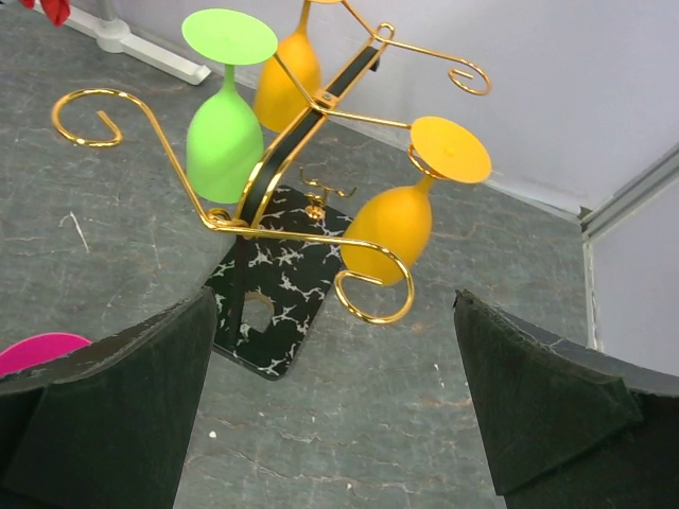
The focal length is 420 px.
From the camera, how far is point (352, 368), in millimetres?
518 millimetres from the camera.
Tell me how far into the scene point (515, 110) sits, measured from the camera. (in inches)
It's about 26.1 inches away.
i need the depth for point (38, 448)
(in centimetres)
Somewhere near 6.2 centimetres.
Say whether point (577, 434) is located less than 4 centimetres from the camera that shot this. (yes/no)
no
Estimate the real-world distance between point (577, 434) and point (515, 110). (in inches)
My estimate is 27.1 inches.
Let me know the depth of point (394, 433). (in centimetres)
It's about 48.8 centimetres away.
